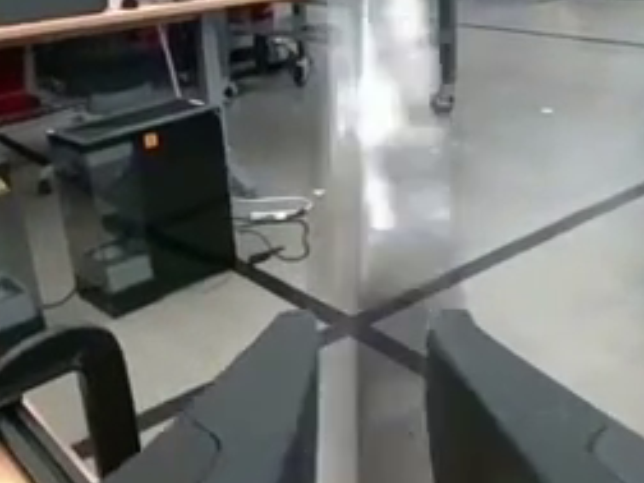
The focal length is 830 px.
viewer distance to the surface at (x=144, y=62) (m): 3.39
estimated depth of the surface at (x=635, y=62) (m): 4.67
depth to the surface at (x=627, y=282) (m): 2.37
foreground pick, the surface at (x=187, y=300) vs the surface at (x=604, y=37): surface at (x=187, y=300)
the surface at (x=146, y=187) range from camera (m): 2.41
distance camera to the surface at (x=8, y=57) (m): 3.45
